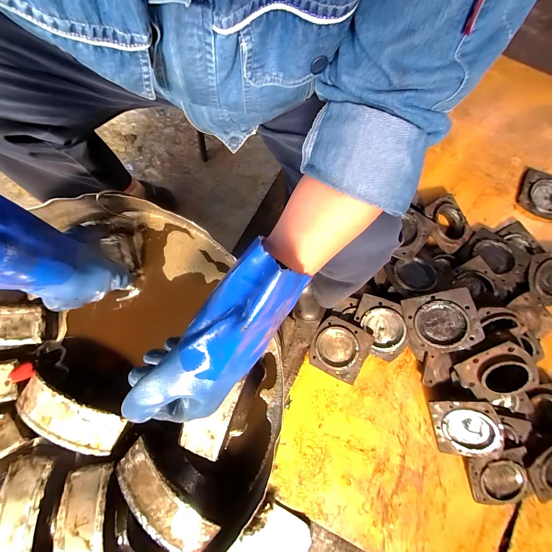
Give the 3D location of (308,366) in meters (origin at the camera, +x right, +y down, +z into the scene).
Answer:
(0.097, 0.266, 0.755)

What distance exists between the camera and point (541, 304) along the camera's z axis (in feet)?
3.042

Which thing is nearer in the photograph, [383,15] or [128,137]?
[383,15]

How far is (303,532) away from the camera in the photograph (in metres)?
0.706

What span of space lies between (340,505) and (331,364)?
38.8cm

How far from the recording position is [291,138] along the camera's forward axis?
36.8 centimetres

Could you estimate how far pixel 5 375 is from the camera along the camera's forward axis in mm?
377

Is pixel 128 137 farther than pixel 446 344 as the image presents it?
Yes

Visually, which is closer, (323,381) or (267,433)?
(267,433)

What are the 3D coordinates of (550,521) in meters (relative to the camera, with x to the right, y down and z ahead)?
(0.820, 0.734, 0.765)

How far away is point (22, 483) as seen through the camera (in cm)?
34.7

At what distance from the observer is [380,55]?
0.573ft

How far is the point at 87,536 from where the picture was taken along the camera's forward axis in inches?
12.99

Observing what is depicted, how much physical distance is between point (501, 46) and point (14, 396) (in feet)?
2.216

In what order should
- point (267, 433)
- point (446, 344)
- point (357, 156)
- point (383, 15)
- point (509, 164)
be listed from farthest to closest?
point (509, 164)
point (446, 344)
point (267, 433)
point (357, 156)
point (383, 15)

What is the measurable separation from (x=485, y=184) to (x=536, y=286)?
16.93 inches

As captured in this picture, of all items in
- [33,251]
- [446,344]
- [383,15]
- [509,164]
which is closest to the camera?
[383,15]

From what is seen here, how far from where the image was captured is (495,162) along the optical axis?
1.012 metres

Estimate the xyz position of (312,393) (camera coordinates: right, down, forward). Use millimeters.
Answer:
(107, 345, 753)

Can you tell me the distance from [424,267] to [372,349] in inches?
11.55

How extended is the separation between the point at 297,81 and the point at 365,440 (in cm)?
86.0

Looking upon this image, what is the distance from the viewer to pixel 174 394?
0.706 ft

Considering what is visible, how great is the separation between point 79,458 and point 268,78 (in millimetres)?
576
